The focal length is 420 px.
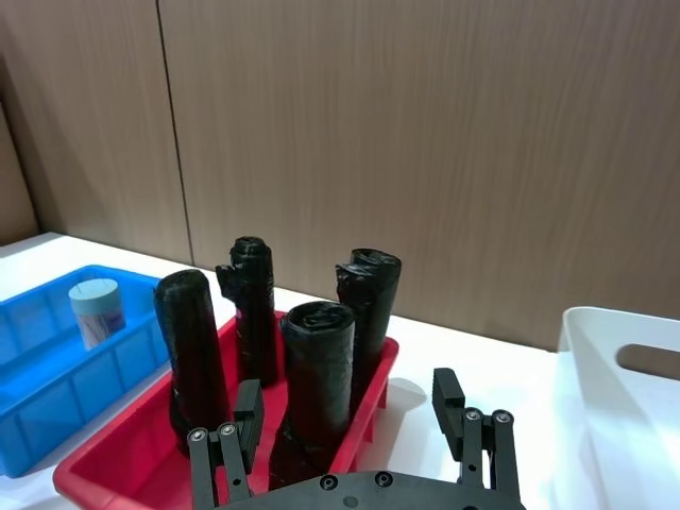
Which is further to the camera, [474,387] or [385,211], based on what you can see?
[385,211]

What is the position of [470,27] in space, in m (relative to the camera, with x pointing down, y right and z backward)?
(-0.237, 0.136, -0.430)

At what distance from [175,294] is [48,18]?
0.635m

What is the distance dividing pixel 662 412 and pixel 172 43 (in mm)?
725

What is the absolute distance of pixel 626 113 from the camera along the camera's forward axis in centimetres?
40.2

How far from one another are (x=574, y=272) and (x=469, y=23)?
0.967 feet

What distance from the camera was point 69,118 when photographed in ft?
2.361

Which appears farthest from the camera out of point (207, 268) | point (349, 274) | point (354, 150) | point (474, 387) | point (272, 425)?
point (207, 268)

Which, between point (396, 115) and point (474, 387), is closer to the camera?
point (474, 387)

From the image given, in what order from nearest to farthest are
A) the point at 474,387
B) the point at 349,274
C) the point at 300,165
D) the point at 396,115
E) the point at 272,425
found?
the point at 349,274 < the point at 272,425 < the point at 474,387 < the point at 396,115 < the point at 300,165

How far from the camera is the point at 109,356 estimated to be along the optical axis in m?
0.405

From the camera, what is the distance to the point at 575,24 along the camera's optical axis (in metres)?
0.394

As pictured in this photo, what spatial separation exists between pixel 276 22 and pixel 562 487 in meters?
0.558

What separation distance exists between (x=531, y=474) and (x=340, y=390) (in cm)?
20.3

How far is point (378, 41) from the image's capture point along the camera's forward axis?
0.473 meters

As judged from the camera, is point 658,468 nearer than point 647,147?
Yes

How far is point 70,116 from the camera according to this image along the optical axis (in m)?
0.716

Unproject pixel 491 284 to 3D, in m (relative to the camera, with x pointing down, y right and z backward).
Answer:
(0.036, 0.190, -0.519)

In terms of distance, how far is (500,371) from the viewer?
48.1 cm

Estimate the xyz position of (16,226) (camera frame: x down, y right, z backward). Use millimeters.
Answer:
(-57, -640, -823)

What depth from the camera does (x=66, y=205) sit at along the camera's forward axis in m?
0.811

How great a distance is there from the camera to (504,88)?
1.434 feet

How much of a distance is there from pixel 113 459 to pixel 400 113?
43.9cm
